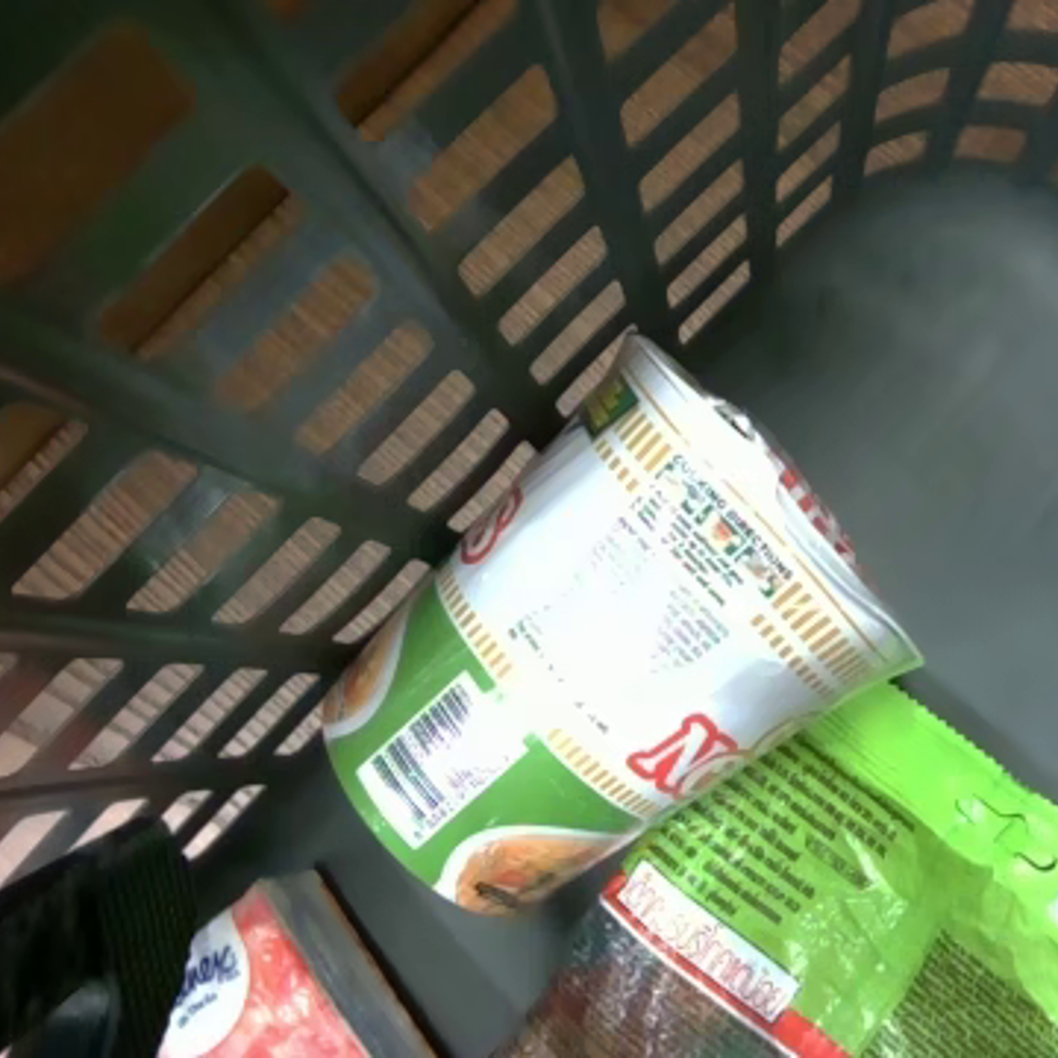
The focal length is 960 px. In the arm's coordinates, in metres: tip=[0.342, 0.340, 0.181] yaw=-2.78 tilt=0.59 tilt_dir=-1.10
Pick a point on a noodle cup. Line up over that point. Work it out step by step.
Noodle cup: at (606, 636)
Going straight down, the gripper lands at: (694, 766)
Offset right in the picture ≈ -0.016 m
Offset up in the picture ≈ 0.024 m
Picture right, in the arm's axes = (cos(yaw), sin(yaw)) = (cos(-2.78), sin(-2.78)) = (-0.935, -0.354)
Picture up, in the arm's axes = (-sin(yaw), cos(yaw)) = (0.354, -0.935)
Move = offset right * picture right + offset up * picture up = -0.016 * (-0.935, -0.354) + 0.024 * (0.354, -0.935) = (0.023, -0.017) m
Goal = tip + move = (0.342, 0.340) + (0.023, -0.017) = (0.365, 0.323) m
Distance to move = sqrt(0.023^2 + (-0.017)^2) = 0.029 m
Lined up before the move (within 0.02 m)? 0.029 >= 0.02, so no
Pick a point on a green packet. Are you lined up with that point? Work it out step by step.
Green packet: at (886, 853)
Going straight down, the gripper lands at: (694, 766)
Offset right in the picture ≈ 0.045 m
Offset up in the picture ≈ -0.027 m
Picture right, in the arm's axes = (cos(yaw), sin(yaw)) = (cos(-2.78), sin(-2.78)) = (-0.935, -0.354)
Picture up, in the arm's axes = (-sin(yaw), cos(yaw)) = (0.354, -0.935)
Move = offset right * picture right + offset up * picture up = 0.045 * (-0.935, -0.354) + (-0.027) * (0.354, -0.935) = (-0.052, 0.009) m
Goal = tip + move = (0.342, 0.340) + (-0.052, 0.009) = (0.290, 0.349) m
Distance to move = sqrt((-0.052)^2 + 0.009^2) = 0.053 m
Lined up (within 0.02 m)? 0.053 >= 0.02, so no
